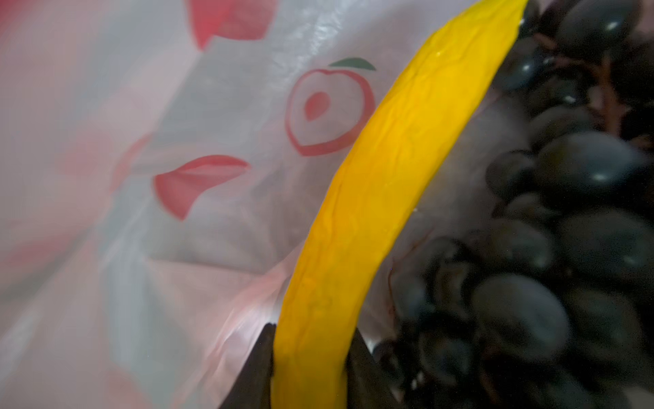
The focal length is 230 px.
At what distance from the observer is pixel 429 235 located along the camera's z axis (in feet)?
0.376

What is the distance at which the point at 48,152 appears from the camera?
0.686 ft

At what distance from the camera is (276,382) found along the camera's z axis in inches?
2.88

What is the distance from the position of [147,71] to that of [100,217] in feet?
0.377

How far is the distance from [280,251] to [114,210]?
14.5 centimetres

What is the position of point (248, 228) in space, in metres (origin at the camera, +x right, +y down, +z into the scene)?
(-0.040, 0.014, 0.145)

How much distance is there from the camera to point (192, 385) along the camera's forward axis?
0.155 meters

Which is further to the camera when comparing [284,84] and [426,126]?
[284,84]

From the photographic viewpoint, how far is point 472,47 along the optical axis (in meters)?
0.069

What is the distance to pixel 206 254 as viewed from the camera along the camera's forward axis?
154mm

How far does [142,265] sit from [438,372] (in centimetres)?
19.3

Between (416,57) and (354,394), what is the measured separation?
0.098 metres

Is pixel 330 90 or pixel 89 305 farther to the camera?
pixel 89 305

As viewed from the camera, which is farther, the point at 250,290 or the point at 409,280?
the point at 250,290

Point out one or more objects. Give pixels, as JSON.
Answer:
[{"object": "banana", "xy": [371, 212]}]

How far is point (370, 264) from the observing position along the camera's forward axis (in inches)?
2.82

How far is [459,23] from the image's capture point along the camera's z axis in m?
0.072

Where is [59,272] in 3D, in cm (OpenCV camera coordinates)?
(-22.2, 5.6, 20.0)
